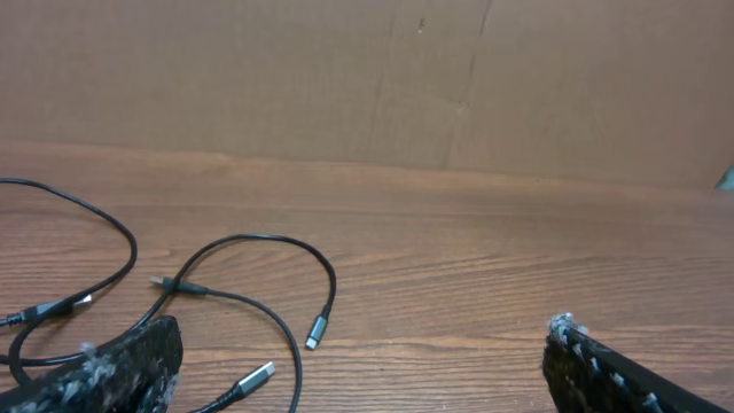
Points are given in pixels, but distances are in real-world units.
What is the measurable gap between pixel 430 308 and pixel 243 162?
14.35 inches

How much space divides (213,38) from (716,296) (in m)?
0.726

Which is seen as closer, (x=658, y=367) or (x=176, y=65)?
(x=658, y=367)

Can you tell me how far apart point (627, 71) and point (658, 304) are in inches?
17.13

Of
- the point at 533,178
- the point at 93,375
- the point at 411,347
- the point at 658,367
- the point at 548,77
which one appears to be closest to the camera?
the point at 93,375

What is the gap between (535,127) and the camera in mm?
670

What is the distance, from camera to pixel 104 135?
1.768 ft

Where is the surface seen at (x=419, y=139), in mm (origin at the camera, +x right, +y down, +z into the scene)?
(87, -116, 638)

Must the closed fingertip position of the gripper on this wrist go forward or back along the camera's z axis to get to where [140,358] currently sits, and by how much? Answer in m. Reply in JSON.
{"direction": "back", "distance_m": 0.017}

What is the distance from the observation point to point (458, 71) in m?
0.594

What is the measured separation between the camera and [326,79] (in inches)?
22.08

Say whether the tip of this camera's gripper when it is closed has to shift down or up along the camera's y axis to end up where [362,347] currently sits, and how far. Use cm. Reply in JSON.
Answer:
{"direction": "down", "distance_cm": 8.1}

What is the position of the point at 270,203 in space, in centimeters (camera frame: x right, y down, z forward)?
(-12.5, -0.5, 47.6)

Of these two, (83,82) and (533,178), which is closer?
(83,82)

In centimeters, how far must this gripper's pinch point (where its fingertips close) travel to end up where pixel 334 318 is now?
24.2

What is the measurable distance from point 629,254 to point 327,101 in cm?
48.7

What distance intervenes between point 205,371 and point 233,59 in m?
0.422

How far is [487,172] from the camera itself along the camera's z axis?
698mm

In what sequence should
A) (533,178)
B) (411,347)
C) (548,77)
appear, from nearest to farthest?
(411,347) → (548,77) → (533,178)

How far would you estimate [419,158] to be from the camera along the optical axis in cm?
65.7

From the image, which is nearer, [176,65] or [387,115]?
[176,65]

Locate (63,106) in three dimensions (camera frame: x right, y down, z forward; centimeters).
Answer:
(-42.1, -14.0, 51.0)

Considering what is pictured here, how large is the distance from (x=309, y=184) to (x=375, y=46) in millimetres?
227

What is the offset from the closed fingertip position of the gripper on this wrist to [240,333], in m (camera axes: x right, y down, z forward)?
(-0.102, 0.067, 0.203)

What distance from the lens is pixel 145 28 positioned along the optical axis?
0.485 meters

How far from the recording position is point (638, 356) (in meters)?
0.345

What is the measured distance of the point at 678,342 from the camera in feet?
1.218
